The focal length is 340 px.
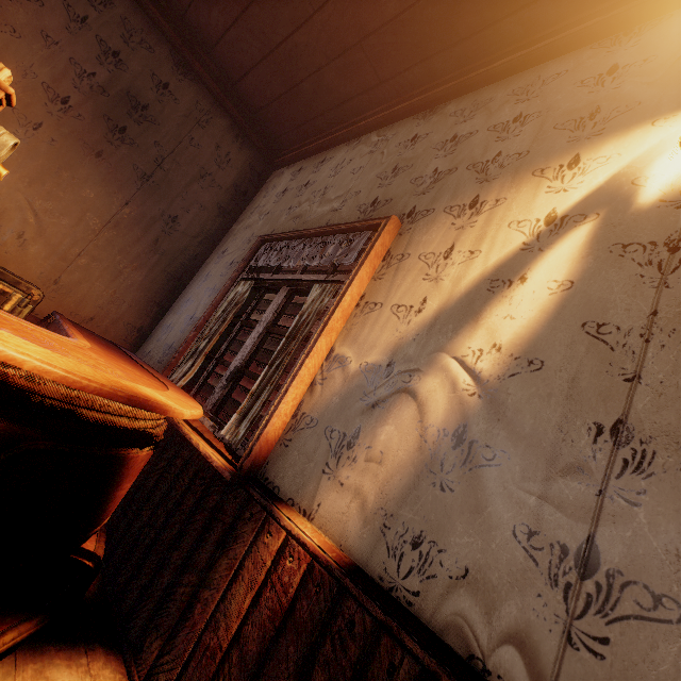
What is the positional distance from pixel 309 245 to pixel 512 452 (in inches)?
75.1

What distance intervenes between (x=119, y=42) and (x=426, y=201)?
3391mm

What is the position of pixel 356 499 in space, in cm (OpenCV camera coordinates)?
(6, 58, 124)

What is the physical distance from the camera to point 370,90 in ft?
9.89

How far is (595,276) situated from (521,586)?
3.28 ft

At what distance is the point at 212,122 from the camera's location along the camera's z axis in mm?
3785

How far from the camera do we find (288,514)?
134 centimetres

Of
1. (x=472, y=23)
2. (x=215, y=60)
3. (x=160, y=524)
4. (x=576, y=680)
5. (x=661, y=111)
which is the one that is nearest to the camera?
(x=576, y=680)

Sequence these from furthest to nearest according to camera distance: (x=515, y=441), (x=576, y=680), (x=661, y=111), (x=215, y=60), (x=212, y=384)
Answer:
(x=212, y=384), (x=215, y=60), (x=661, y=111), (x=515, y=441), (x=576, y=680)

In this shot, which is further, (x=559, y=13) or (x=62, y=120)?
(x=62, y=120)

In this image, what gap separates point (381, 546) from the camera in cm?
111

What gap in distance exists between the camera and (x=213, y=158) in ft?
12.6

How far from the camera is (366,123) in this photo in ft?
10.2

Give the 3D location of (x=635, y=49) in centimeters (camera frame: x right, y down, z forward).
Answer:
(146, -144, 169)

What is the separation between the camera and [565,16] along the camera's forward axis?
2021 mm

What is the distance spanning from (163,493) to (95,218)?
274 cm

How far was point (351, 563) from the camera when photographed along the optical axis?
1124 millimetres

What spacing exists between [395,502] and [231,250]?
3.20m

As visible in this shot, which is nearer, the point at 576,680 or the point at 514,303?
the point at 576,680

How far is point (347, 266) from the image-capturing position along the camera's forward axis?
507cm

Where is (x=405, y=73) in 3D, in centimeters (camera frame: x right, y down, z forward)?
(53, -215, 275)

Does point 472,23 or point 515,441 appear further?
point 472,23

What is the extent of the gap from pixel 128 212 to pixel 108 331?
1204 mm
